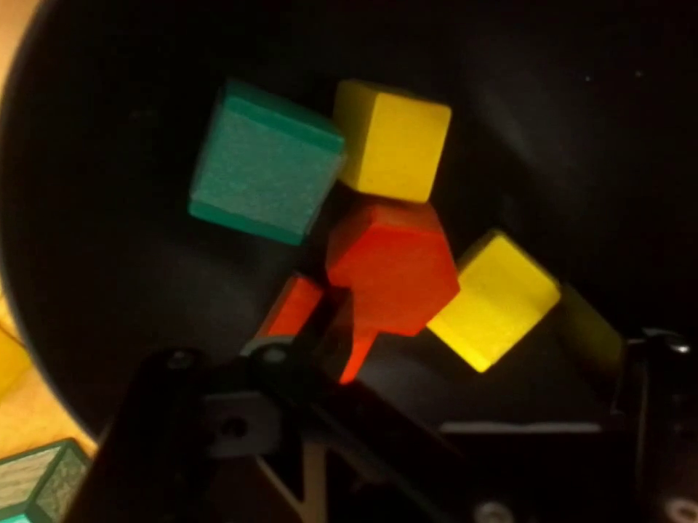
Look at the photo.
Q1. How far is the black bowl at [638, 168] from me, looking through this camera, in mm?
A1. 145 mm

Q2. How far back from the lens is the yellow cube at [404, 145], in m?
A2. 0.142 m

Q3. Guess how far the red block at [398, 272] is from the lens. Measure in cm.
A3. 15.0 cm

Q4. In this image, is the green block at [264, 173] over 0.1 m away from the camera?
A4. yes

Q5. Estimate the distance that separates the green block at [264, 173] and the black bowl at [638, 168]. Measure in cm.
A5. 10.1 cm

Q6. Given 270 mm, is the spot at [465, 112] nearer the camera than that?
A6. yes

